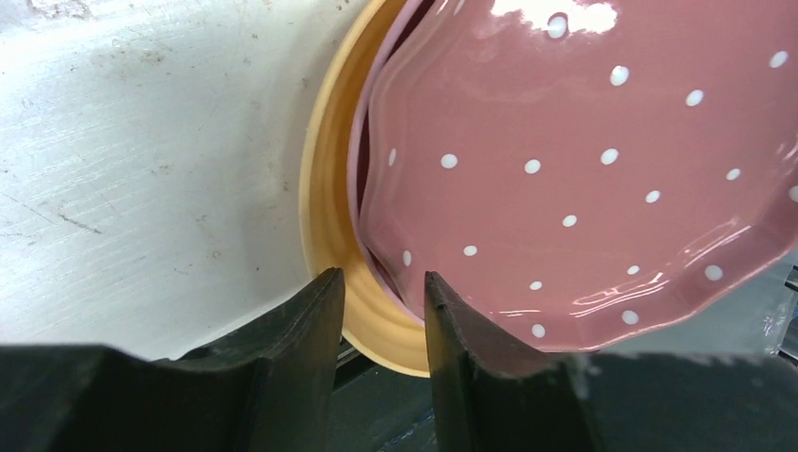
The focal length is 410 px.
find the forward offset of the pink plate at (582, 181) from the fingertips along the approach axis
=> 4.3 cm
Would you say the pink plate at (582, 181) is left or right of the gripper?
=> right
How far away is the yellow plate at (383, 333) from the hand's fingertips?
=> 4.2 cm
